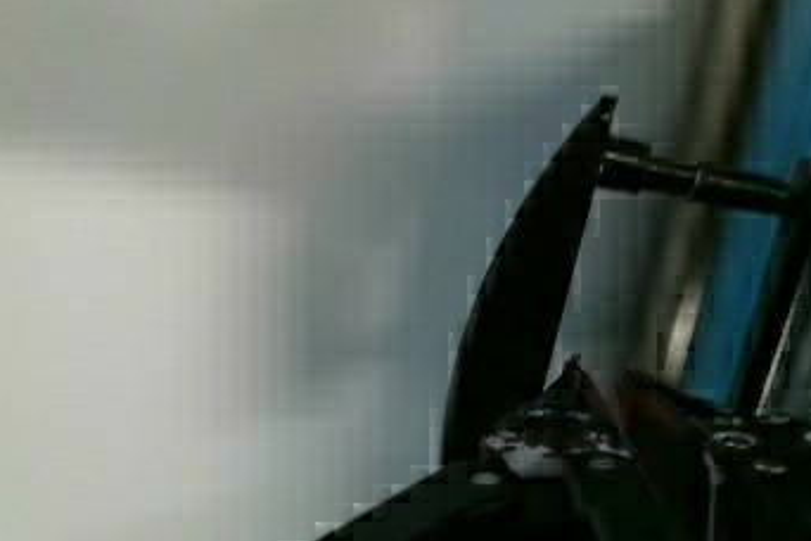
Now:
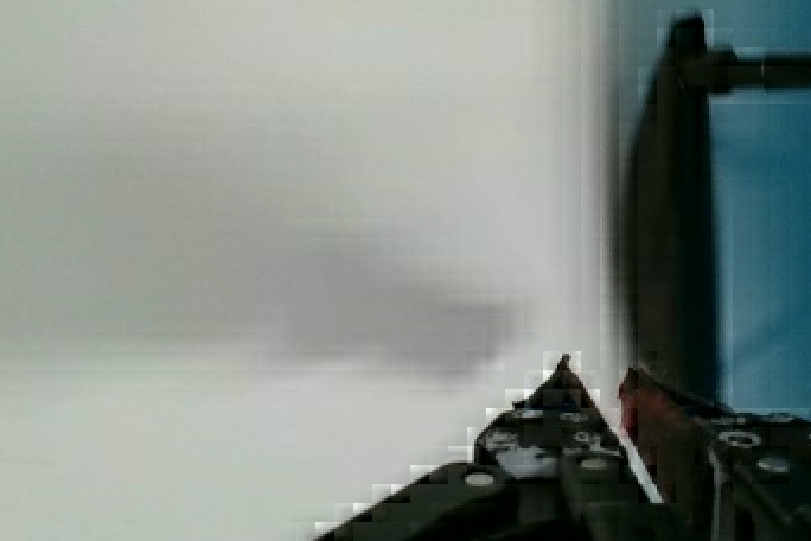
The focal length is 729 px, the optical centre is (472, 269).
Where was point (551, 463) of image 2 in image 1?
on the gripper
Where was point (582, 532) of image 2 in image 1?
on the gripper
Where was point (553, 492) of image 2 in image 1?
on the gripper
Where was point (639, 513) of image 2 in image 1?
on the gripper
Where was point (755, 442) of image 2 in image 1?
on the gripper
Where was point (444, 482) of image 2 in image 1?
on the gripper
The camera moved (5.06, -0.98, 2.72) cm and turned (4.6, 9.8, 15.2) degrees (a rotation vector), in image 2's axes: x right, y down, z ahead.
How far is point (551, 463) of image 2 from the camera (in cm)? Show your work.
In image 1: it moves with the camera, so can't triangulate
Depth ≈ 11.2 cm
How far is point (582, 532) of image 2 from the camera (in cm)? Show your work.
In image 1: it moves with the camera, so can't triangulate
Depth ≈ 8.6 cm
